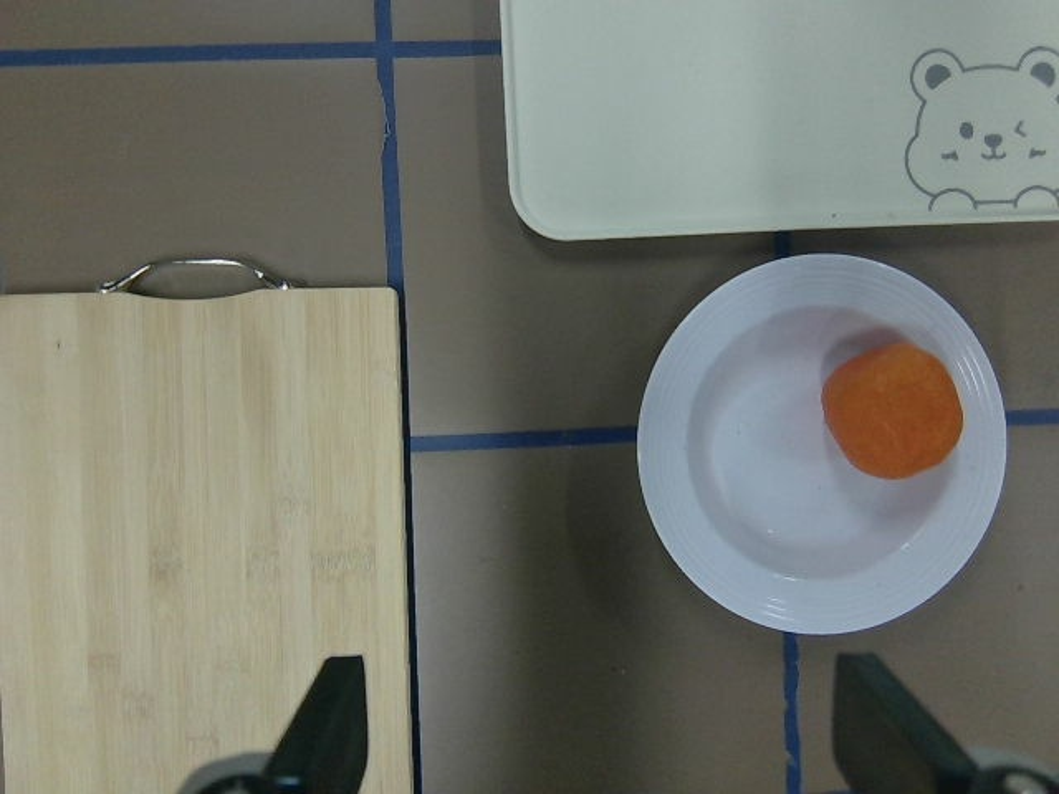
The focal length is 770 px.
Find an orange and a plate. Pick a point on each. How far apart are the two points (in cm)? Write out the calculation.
Orange: pixel (891, 401), depth ~ 41.7 cm
Plate: pixel (806, 545), depth ~ 47.4 cm
Offset in the image plane ~ 9.3 cm
Depth offset = 47.4 - 41.7 = 5.7 cm
Distance = sqrt(offset in the image plane**2 + depth offset**2) = sqrt(9.3**2 + 5.7**2) = 10.9 cm
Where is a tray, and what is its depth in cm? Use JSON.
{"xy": [674, 116], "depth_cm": 47.0}
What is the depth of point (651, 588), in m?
0.482
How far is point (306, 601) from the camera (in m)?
0.458
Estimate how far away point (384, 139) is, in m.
0.464
